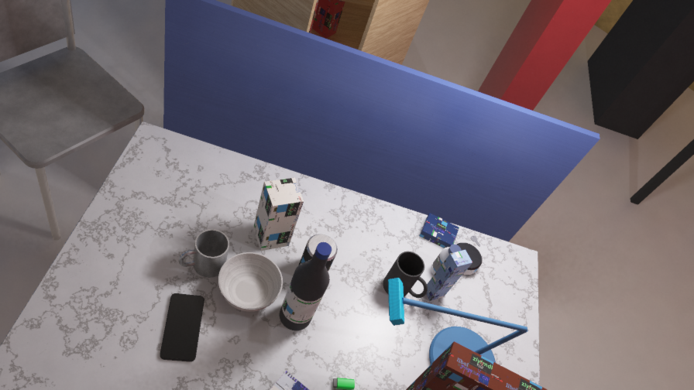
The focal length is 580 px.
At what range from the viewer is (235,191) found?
4.974ft

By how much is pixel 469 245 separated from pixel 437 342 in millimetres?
303

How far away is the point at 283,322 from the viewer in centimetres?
132.3

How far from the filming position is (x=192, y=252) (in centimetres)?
129.1

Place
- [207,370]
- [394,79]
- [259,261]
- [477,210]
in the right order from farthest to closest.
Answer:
[477,210]
[394,79]
[259,261]
[207,370]

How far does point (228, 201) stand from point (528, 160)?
841 millimetres

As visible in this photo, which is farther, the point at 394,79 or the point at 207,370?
the point at 394,79

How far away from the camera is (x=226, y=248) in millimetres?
1340

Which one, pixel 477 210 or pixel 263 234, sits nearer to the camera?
pixel 263 234

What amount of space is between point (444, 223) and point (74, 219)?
1.471 meters

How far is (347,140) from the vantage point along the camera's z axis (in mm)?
1726

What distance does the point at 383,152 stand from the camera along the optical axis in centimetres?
173.3

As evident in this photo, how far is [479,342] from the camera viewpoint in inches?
55.60

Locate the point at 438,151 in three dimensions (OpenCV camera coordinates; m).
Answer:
(0.266, -0.127, 1.685)

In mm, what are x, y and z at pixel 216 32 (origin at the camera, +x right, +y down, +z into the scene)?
(-342, -425, 1523)

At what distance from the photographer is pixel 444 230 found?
5.191 feet

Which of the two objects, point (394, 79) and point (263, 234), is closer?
point (263, 234)

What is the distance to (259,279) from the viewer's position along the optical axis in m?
1.375

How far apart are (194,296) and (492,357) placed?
71.6 cm

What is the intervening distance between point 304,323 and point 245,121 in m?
0.710

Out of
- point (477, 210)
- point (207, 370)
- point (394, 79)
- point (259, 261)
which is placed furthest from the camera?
point (477, 210)

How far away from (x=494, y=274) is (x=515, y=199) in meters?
0.307

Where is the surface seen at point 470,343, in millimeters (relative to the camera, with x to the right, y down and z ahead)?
(299, 360, 1404)
